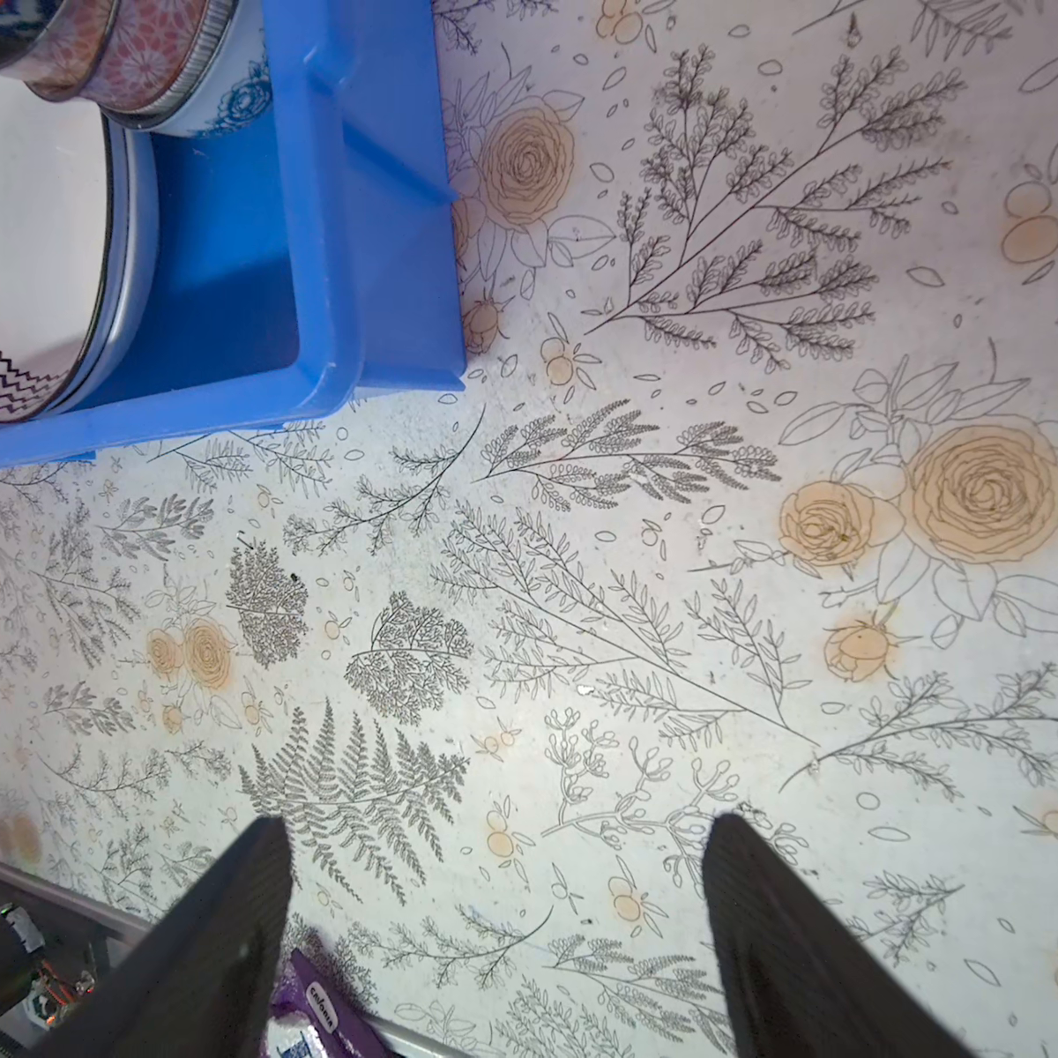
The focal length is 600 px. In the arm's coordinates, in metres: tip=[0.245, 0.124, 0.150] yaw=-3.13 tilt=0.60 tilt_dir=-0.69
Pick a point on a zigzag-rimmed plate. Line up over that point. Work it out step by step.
Zigzag-rimmed plate: at (28, 231)
Spot straight below the gripper: (667, 626)
Offset right in the picture ≈ -0.345 m
Offset up in the picture ≈ 0.177 m
Picture right, in the arm's axes = (cos(yaw), sin(yaw)) = (cos(-3.13), sin(-3.13)) = (-1.000, -0.012)
Picture up, in the arm's axes = (-sin(yaw), cos(yaw)) = (0.012, -1.000)
Move = offset right × picture right + offset up × picture up = -0.345 × (-1.000, -0.012) + 0.177 × (0.012, -1.000) = (0.347, -0.173) m
Goal = tip + move = (0.245, 0.124) + (0.347, -0.173) = (0.592, -0.049) m
Distance to move = √(0.347² + (-0.173)²) = 0.388 m
Already lined up (within 0.02 m)? 0.388 ≥ 0.02, so no
